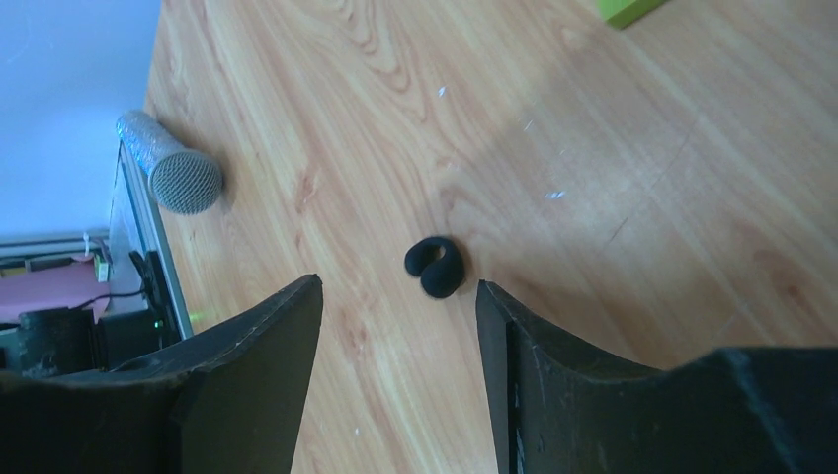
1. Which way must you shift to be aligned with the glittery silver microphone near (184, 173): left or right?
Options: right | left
left
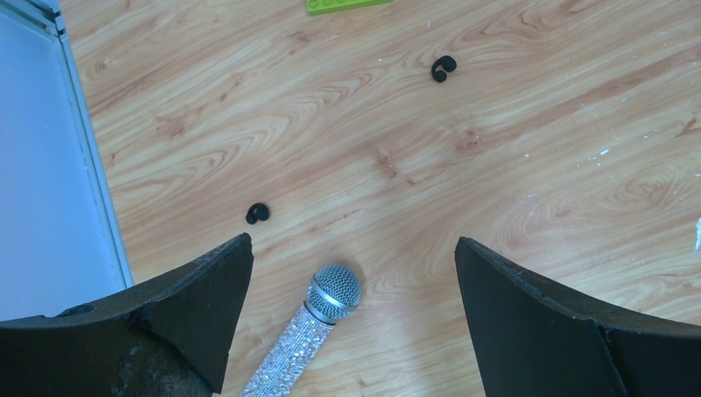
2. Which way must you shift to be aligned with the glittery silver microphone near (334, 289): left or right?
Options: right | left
left
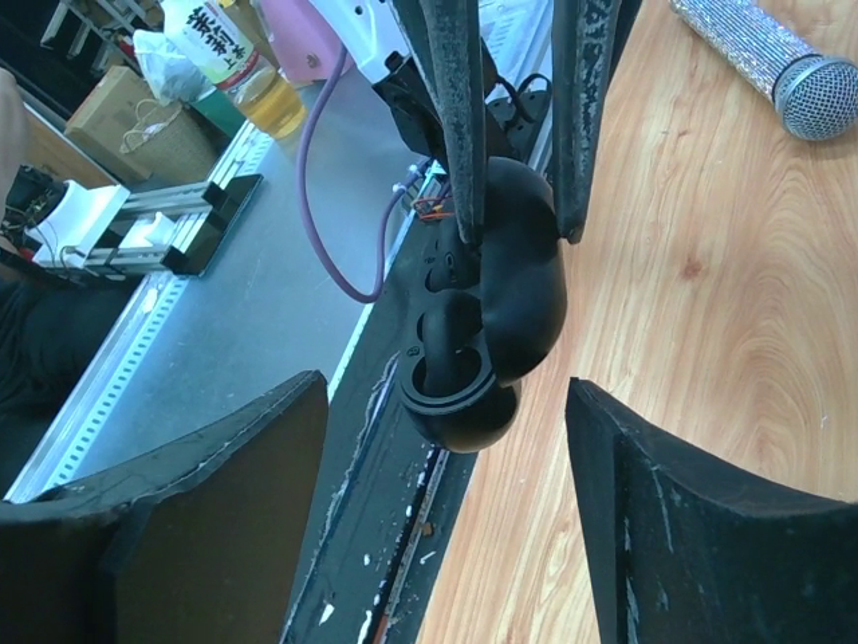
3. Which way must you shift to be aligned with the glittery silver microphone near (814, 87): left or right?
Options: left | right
right
